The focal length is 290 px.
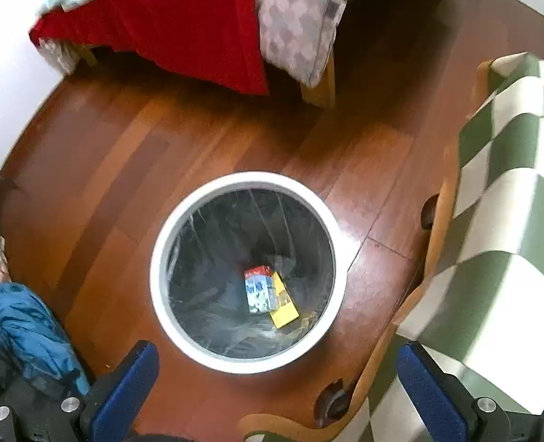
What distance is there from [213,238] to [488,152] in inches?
15.80

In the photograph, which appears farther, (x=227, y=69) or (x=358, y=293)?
(x=227, y=69)

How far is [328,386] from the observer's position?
49.6 cm

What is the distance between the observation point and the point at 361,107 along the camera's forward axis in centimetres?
72.6

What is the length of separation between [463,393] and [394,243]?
0.56 meters

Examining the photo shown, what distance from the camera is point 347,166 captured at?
667 mm

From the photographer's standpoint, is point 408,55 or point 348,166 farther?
point 408,55

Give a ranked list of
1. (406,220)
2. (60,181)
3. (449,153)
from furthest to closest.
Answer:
(60,181), (406,220), (449,153)

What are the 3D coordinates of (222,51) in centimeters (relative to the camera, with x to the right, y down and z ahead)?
(-12.0, -42.1, 60.7)

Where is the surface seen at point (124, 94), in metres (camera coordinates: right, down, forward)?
(-0.603, -0.546, 0.994)

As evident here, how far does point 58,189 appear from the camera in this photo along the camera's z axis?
888 millimetres

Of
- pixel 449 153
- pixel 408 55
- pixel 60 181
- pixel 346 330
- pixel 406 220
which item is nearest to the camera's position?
pixel 449 153

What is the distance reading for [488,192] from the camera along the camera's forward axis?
0.20 meters

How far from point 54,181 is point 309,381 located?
1165mm

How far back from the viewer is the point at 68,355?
1.748 ft

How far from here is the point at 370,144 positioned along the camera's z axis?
67.8cm

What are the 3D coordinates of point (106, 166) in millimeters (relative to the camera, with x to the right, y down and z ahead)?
(-561, -203, 851)

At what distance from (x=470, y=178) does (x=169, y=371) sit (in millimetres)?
686

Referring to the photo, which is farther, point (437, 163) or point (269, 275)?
point (437, 163)

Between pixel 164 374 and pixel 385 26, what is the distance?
1362 millimetres

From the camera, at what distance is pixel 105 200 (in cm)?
79.7

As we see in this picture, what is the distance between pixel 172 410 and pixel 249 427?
0.37m

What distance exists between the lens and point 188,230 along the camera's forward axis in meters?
0.40
